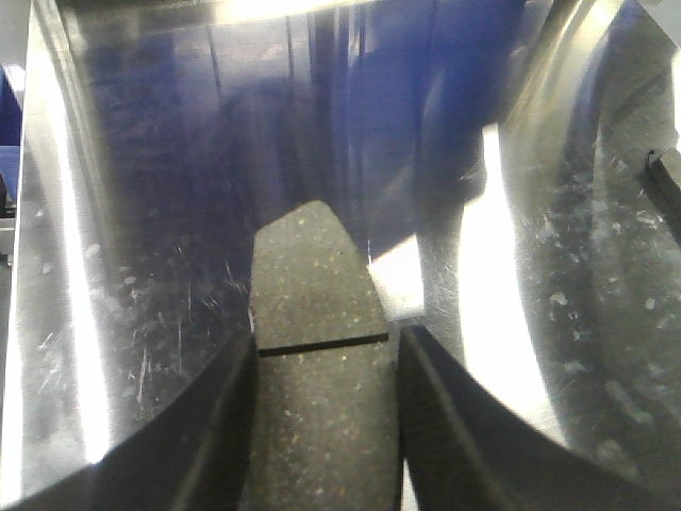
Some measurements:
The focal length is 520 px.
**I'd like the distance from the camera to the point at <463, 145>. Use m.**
The point at <463, 145> sits about 0.426 m away.

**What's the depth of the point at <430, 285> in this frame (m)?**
Approximately 0.347 m.

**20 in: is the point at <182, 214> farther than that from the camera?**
No.

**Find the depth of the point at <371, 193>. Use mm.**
I'd estimate 384 mm.

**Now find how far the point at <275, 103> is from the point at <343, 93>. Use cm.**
approx 6.0 cm

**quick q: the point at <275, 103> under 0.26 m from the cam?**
No.

